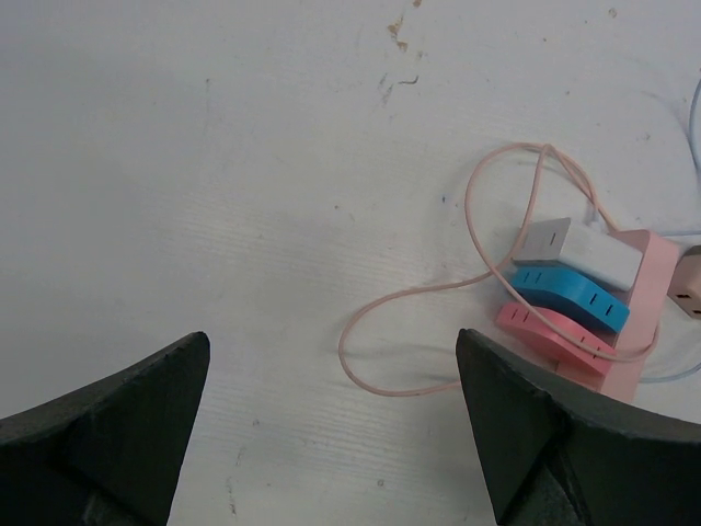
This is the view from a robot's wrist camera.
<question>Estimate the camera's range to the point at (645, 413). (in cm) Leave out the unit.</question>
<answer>7.6</answer>
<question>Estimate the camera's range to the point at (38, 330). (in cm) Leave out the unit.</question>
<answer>26.4</answer>
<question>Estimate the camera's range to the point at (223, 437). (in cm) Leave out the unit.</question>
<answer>27.4</answer>
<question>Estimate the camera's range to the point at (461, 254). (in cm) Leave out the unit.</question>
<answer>30.6</answer>
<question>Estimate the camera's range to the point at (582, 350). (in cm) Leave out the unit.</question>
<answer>24.4</answer>
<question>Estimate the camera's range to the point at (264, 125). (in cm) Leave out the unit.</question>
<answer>29.4</answer>
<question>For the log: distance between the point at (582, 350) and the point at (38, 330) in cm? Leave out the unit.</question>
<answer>33.0</answer>
